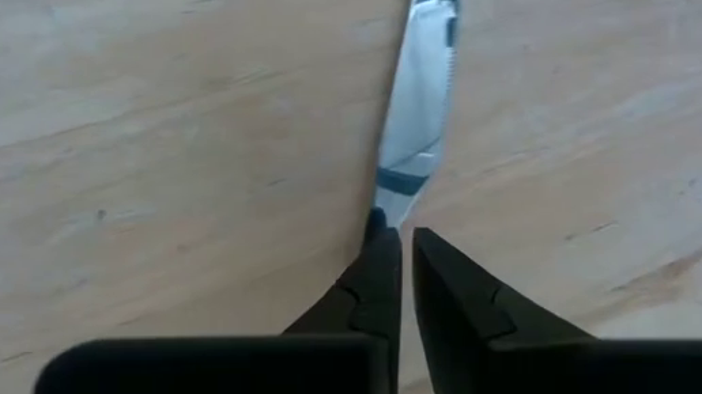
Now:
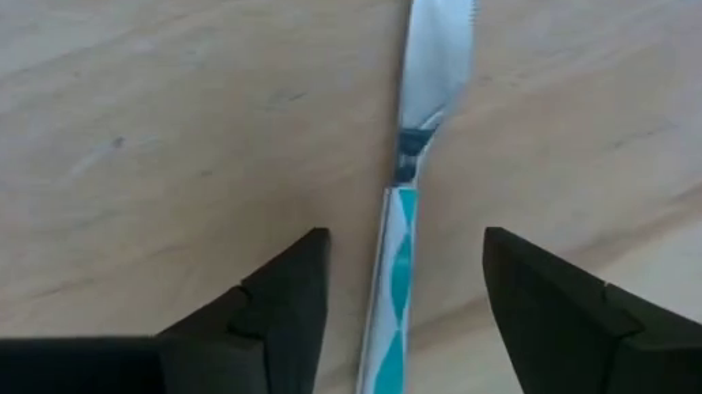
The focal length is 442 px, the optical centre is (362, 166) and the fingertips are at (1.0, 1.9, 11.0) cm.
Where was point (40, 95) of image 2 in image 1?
[29, 167]
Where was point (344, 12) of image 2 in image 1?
[329, 107]
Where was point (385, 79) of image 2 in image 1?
[360, 171]
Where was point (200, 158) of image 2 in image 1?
[179, 234]
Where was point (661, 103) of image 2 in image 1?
[607, 202]
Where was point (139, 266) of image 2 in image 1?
[112, 333]
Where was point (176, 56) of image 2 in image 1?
[167, 138]
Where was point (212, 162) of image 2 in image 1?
[190, 238]
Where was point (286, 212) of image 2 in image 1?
[259, 287]
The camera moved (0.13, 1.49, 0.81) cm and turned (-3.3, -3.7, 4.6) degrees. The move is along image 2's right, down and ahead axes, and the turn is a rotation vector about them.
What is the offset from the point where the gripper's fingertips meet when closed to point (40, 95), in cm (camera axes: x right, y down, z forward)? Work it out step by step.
In image 1: (29, 167)
Lens distortion: small
Without the rotation = (29, 167) rotated by (3.3, 3.7, -4.6) degrees = (72, 166)
Shift in y = 166 - 95 = 71 px
Pixels from centre = 166 - 166 = 0 px
Depth = (focal length * move down - pixels from centre * move ahead) / shift = (442 * 1.49 - 0 * 0.81) / 71 = (658.58 - 0) / 71 = 658.58 / 71 = 9.3 cm
Right of the camera = (x - centre x) * depth / focal length = (40 - 362) * 9.3 / 442 = -6.8 cm
Down from the camera = (y - centre y) * depth / focal length = (95 - 166) * 9.3 / 442 = -1.5 cm
From the fingertips = (right, down, depth) - fingertips = (-6.8, -1.5, 9.3) - (1.0, 1.9, 11.0) = (-7.8, -3.4, -1.7) cm
Between the fingers? no
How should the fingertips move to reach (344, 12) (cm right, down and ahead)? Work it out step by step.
In image 1: (329, 107)
Lens distortion: small
Without the rotation = (329, 107) rotated by (3.3, 3.7, -4.6) degrees = (352, 83)
Shift in y = 83 - 12 = 71 px
Pixels from centre = 83 - 166 = -83 px
Depth = (focal length * move down - pixels from centre * move ahead) / shift = (442 * 1.49 - (-83) * 0.81) / 71 = (658.58 - (-67.23)) / 71 = 725.81 / 71 = 10.2 cm
Right of the camera = (x - centre x) * depth / focal length = (344 - 362) * 10.2 / 442 = -0.4 cm
Down from the camera = (y - centre y) * depth / focal length = (12 - 166) * 10.2 / 442 = -3.6 cm
From the fingertips = (right, down, depth) - fingertips = (-0.4, -3.6, 10.2) - (1.0, 1.9, 11.0) = (-1.4, -5.5, -0.8) cm
Between the fingers? no
